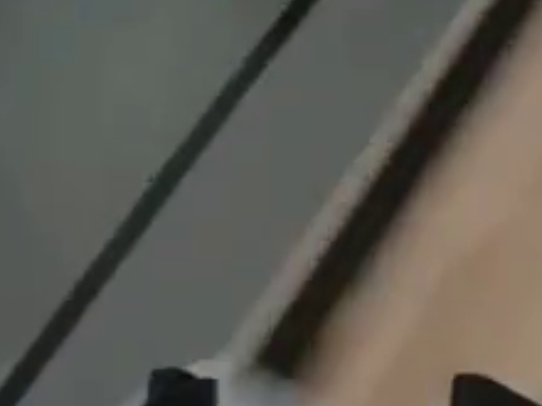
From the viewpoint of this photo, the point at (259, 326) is 0.38 m away.
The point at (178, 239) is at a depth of 1.61 m.
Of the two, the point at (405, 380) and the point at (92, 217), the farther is the point at (92, 217).
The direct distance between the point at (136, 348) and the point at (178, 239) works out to 0.24 m.
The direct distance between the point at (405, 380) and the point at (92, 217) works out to 1.45 m.
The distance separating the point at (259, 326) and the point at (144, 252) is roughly 1.28 m.
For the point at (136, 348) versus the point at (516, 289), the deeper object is the point at (136, 348).
